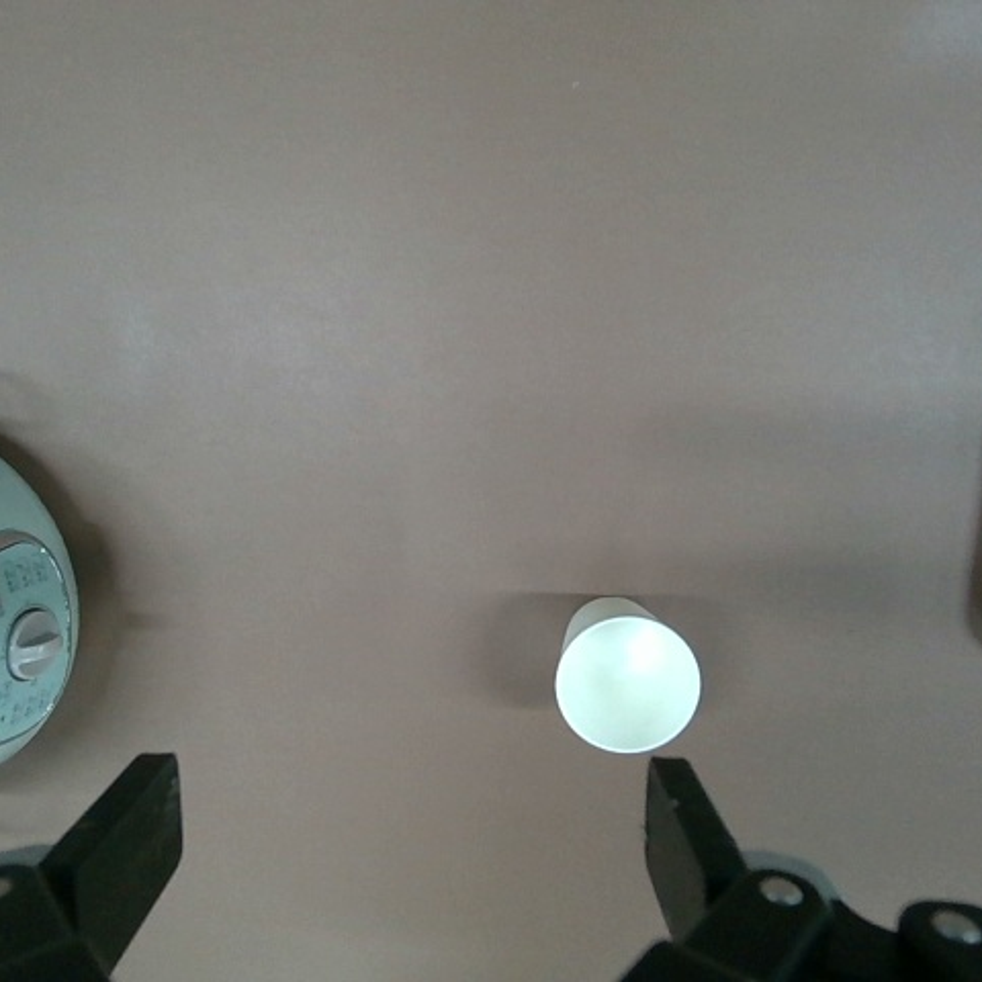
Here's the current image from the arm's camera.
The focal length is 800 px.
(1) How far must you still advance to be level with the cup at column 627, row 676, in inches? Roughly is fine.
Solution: 10 inches
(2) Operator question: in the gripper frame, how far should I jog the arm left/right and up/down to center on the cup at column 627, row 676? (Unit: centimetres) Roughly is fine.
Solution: Right by 10 centimetres; down by 5 centimetres
